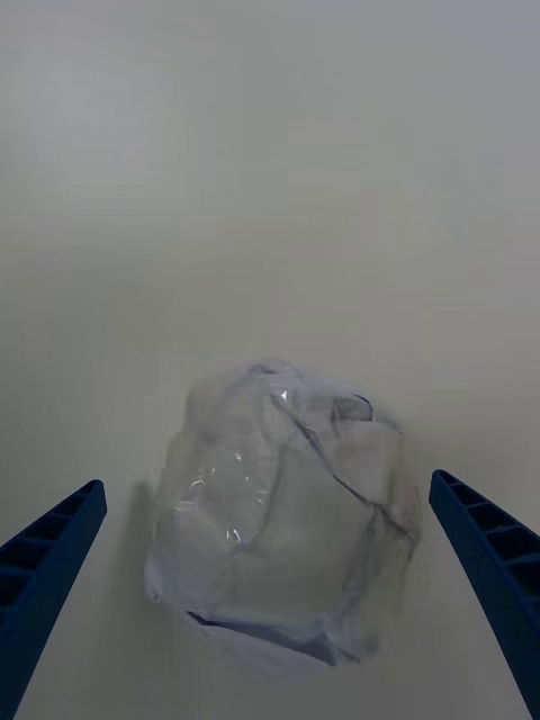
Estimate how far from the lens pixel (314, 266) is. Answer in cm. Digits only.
18.1
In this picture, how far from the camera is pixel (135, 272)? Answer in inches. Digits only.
7.2
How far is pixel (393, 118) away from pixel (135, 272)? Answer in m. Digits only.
0.135
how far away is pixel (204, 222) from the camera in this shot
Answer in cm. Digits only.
18.9
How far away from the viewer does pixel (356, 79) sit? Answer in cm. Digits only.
20.6
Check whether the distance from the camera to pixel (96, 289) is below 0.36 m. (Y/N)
Y
